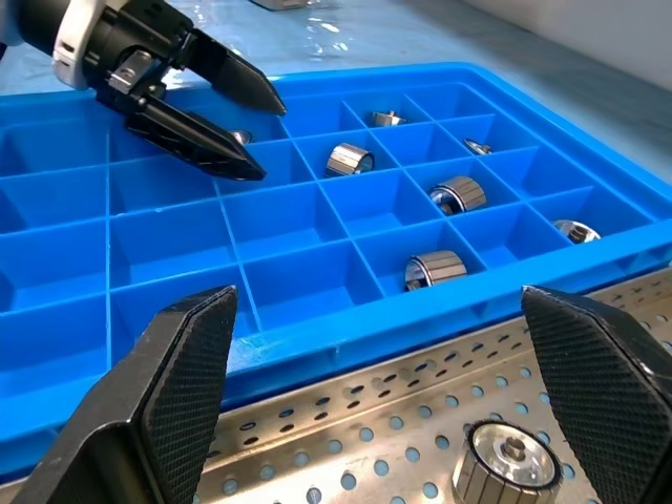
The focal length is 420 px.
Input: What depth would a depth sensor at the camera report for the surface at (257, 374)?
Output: Estimated at 13.8 cm.
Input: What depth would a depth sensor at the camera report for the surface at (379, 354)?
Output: Estimated at 15.9 cm.
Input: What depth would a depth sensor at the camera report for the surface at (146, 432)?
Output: Estimated at 5.8 cm.
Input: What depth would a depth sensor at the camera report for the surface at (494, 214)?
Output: Estimated at 23.1 cm.
